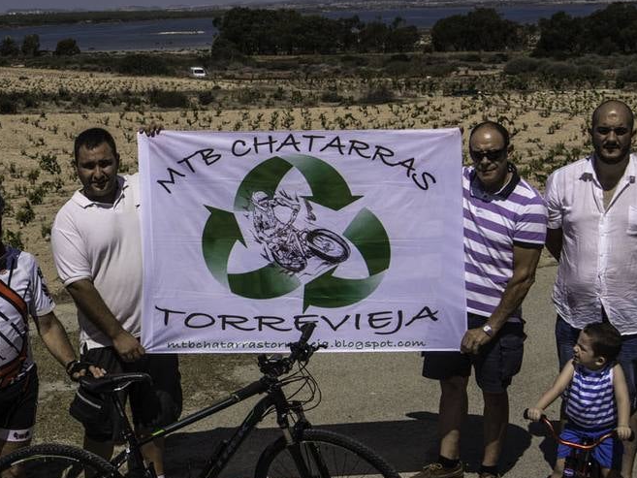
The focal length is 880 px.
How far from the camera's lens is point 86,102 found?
150 feet

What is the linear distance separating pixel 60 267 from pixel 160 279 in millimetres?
672

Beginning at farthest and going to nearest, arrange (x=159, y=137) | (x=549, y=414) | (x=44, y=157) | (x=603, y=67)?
(x=603, y=67)
(x=44, y=157)
(x=549, y=414)
(x=159, y=137)

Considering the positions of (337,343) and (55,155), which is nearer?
(337,343)

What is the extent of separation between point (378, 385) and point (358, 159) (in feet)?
8.42

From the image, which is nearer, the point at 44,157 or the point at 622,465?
the point at 622,465

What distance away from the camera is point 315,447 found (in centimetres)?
429

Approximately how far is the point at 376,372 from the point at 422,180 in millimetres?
2636

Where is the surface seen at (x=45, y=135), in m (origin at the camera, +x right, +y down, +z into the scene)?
(-10.19, -3.88, 31.85)

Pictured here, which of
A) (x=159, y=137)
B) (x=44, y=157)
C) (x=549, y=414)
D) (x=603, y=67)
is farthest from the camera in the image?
(x=603, y=67)

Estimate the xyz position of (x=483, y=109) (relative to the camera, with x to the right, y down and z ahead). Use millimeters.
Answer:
(7740, -6215, 43398)

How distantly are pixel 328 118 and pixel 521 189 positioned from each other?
34922mm

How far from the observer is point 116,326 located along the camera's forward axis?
443cm

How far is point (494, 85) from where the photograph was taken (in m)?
60.8

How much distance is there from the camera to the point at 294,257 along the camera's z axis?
200 inches

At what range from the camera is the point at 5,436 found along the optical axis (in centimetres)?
408

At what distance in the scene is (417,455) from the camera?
234 inches

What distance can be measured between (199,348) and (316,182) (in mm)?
1174

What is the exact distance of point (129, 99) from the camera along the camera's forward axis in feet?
156

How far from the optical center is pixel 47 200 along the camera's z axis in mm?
19035

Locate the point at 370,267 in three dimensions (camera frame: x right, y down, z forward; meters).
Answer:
(0.29, 0.16, 5.14)

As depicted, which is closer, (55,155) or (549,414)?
(549,414)

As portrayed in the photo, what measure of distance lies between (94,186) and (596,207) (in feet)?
8.89
